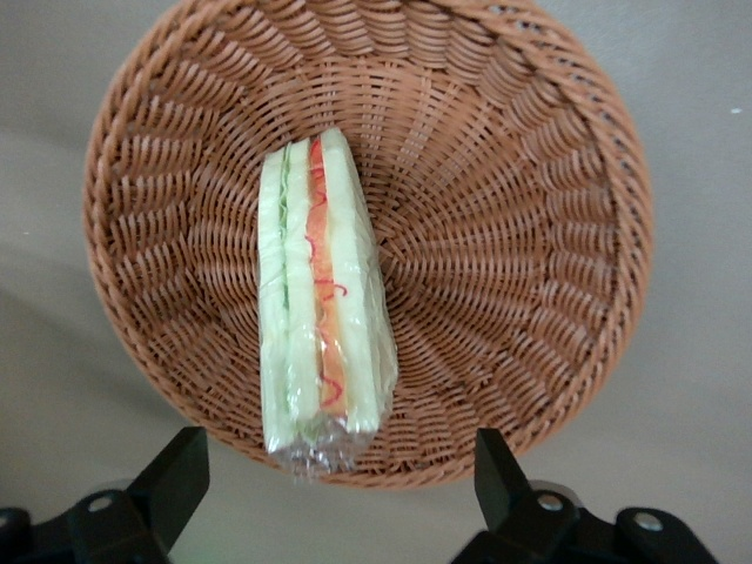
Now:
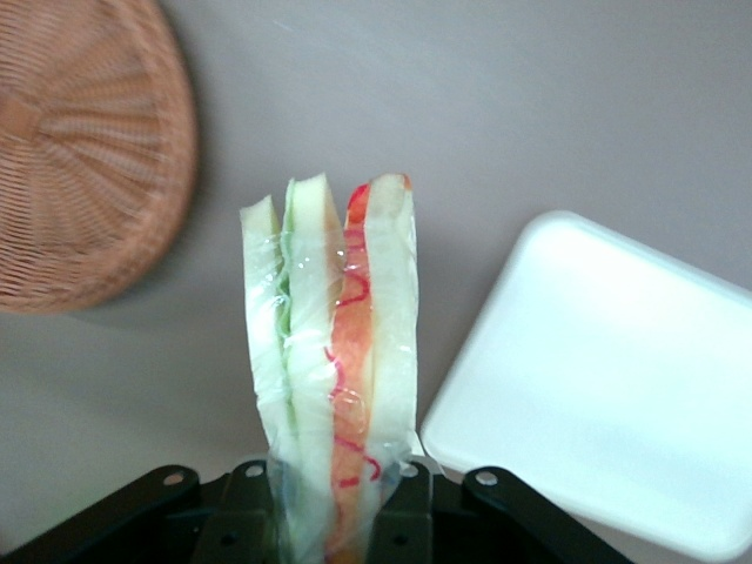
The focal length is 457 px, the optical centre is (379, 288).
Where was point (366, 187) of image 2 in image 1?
moved
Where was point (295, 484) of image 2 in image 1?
moved
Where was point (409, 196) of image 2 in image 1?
moved
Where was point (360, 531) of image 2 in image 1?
moved
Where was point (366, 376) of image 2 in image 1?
moved
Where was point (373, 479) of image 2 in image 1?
moved
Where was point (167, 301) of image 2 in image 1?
hidden
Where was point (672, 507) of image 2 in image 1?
out of view
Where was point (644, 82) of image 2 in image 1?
out of view
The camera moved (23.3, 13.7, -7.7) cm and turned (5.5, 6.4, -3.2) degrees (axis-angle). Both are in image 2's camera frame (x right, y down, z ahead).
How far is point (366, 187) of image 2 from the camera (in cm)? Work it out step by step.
Same point in image 1: it moved, so can't triangulate
Depth by eye ≈ 14.2 cm
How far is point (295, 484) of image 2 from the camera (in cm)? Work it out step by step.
Same point in image 1: it moved, so can't triangulate
Depth by eye ≈ 11.6 cm
